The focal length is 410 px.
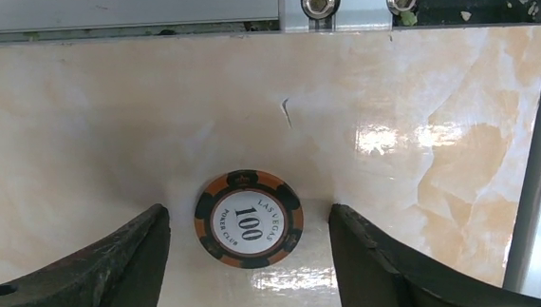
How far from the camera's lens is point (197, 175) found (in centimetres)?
14.8

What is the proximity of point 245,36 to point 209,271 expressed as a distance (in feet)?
0.297

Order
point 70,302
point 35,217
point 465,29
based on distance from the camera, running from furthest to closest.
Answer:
point 35,217 → point 465,29 → point 70,302

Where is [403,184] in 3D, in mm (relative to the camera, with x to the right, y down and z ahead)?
(48, 11, 150)

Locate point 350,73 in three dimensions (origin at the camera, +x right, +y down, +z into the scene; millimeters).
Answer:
(26, -26, 136)

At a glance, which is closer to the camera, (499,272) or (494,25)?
(494,25)

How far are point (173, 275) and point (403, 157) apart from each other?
0.099m

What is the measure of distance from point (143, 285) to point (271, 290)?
0.215 ft

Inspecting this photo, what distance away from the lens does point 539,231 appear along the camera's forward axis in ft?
0.511

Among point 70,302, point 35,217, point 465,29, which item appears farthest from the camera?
point 35,217

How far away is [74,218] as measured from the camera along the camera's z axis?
0.501 feet

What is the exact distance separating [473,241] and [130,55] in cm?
14.3

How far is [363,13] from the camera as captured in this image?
14.6 centimetres

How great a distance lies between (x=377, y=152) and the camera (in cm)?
14.6

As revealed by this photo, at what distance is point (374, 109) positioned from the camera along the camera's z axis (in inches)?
5.54

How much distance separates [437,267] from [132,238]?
0.074 meters

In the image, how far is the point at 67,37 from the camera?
147 millimetres

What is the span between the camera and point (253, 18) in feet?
0.479

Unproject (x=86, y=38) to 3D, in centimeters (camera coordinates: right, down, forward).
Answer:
(-6.7, -4.2, 14.7)

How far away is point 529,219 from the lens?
155 mm

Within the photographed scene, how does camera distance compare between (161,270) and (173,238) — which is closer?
(161,270)

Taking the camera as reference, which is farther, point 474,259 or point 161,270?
point 474,259

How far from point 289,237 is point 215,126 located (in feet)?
0.165
